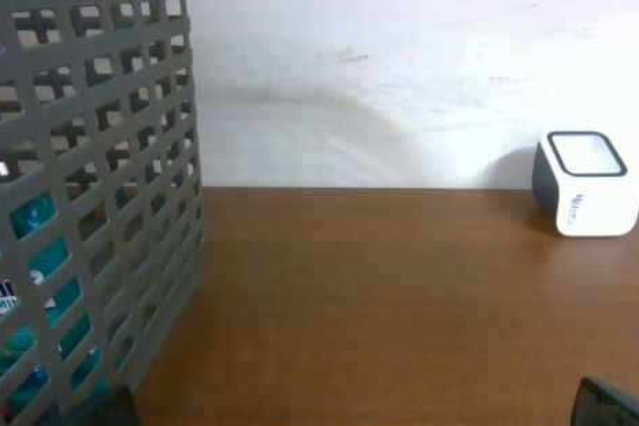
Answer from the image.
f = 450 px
Which way is the grey basket at (85, 107) from the fingertips, left or right, and how far?
A: 12.9 centimeters to the left
B: 12.9 centimeters to the right
A: 12.9 centimeters to the left
In the gripper frame, how far must I translate up or down so I'm aligned with the grey basket at (85, 107)?
A: 4.0 centimeters down
B: 4.0 centimeters up
B: 4.0 centimeters up
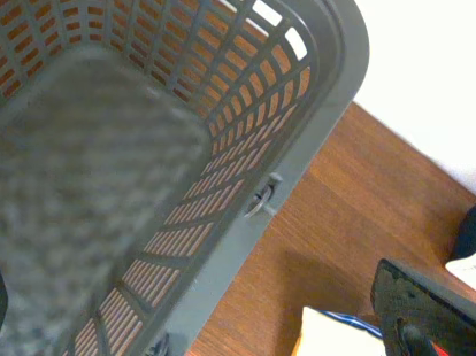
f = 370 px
Which way is the grey basket at (115, 79) from the fingertips, left or right, and how far?
A: 10.0 centimeters to the right
B: 10.0 centimeters to the left
B: 10.0 centimeters to the left
